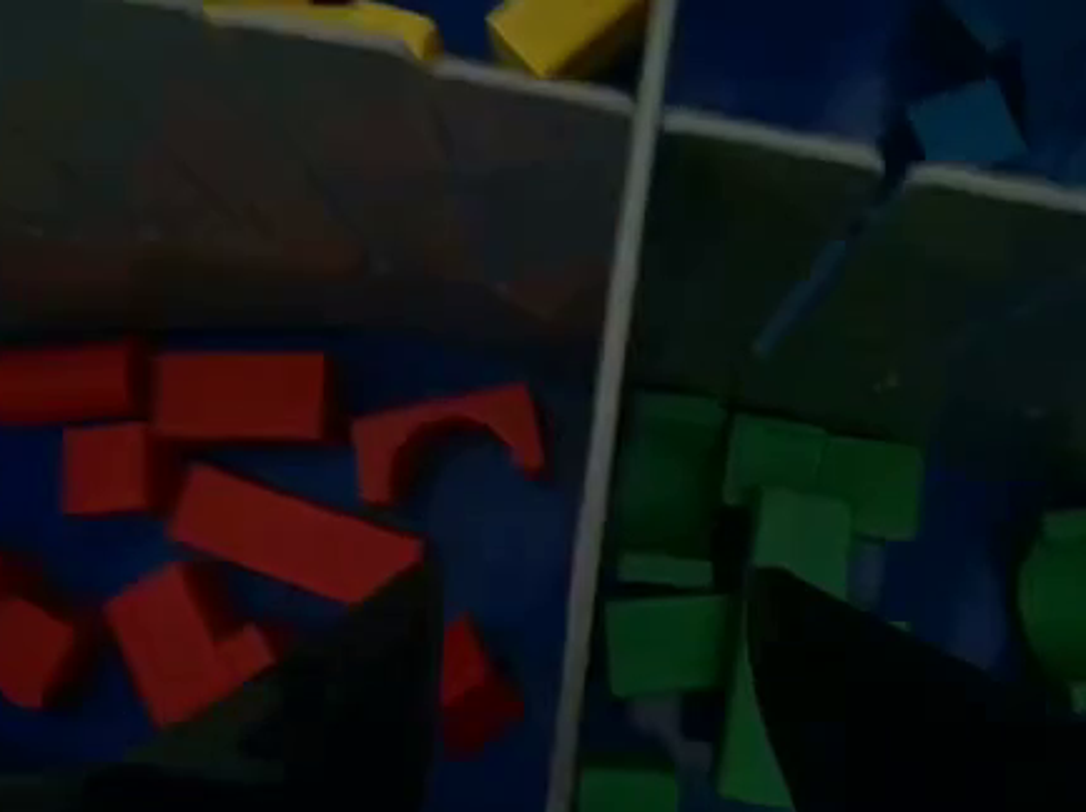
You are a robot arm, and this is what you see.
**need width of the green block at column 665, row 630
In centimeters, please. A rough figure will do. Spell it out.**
Four centimetres

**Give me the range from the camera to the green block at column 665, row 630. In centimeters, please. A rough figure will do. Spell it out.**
Twenty-five centimetres

